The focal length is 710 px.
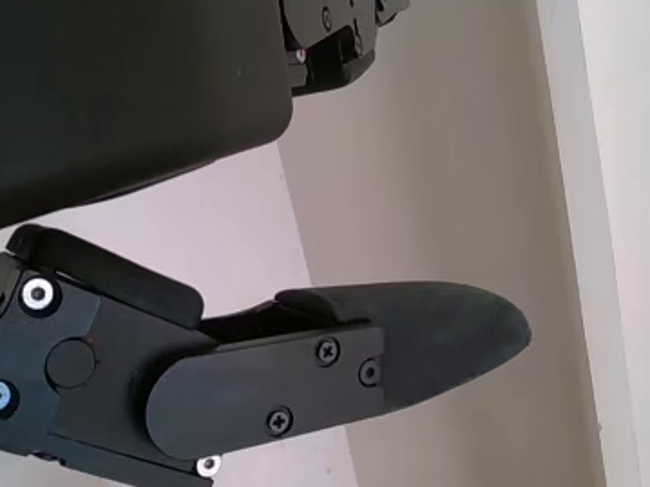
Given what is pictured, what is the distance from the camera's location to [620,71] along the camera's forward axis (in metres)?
0.524

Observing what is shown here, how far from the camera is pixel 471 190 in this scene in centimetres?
56.6

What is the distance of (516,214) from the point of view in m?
0.562

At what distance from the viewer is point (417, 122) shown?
56.2 centimetres

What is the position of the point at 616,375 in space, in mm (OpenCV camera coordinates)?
(219, 101, 564)

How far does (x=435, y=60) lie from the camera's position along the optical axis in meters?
0.547

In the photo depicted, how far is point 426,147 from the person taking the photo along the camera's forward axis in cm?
56.5

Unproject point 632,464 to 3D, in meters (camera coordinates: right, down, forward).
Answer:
(0.238, 0.173, 0.576)

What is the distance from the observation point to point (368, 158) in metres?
0.576

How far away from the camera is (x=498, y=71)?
53.9cm

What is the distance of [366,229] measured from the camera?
59.0cm

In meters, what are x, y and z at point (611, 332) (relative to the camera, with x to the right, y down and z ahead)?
(0.210, 0.067, 0.553)
